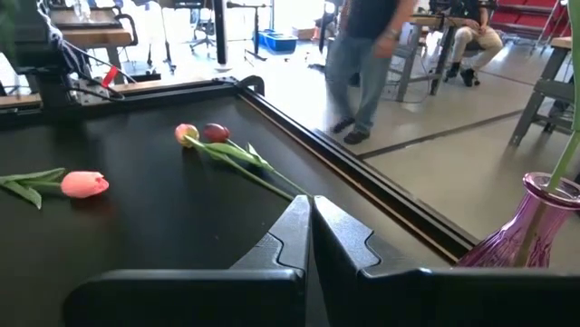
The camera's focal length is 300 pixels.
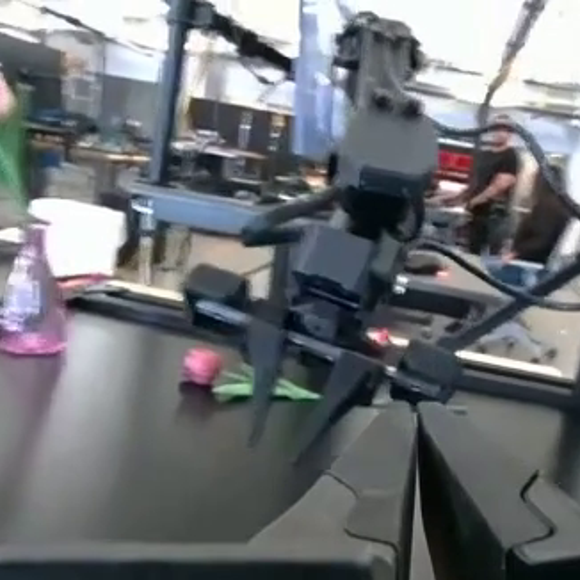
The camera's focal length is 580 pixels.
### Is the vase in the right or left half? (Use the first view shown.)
right

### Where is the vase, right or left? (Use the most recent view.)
left

